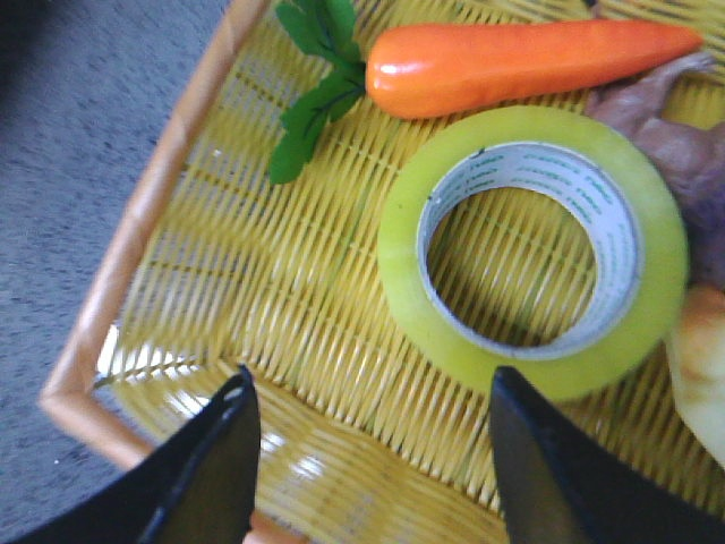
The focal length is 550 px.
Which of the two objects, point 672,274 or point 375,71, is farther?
point 375,71

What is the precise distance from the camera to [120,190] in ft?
0.98

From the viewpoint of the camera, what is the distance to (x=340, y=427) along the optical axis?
246 mm

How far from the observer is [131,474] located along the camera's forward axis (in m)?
0.08

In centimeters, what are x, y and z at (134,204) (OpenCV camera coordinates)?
(-9.3, -2.2, 22.4)

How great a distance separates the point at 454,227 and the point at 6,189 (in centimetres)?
24.7

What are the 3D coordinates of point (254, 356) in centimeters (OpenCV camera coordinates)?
(-5.2, 4.5, 25.9)

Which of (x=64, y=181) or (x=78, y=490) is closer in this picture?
(x=78, y=490)

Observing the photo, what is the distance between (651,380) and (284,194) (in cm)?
18.4

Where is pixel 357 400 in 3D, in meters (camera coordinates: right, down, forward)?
(-0.004, 0.064, 0.252)

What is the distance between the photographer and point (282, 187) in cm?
26.9

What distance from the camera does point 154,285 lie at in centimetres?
23.0

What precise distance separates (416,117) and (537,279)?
0.09 meters

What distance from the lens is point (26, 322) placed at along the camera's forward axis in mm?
293

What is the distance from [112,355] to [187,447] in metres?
0.15

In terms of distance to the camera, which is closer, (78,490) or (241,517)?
(241,517)

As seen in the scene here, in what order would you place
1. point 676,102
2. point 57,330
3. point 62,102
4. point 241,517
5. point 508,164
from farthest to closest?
point 62,102 > point 57,330 > point 676,102 > point 508,164 > point 241,517

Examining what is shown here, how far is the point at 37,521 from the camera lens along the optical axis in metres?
0.27

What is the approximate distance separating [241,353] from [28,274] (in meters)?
0.13

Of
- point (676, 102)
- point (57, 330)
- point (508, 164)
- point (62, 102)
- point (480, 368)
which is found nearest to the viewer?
point (480, 368)

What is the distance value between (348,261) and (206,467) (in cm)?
18.7

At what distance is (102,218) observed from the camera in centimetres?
29.8

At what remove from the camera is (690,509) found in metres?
0.06
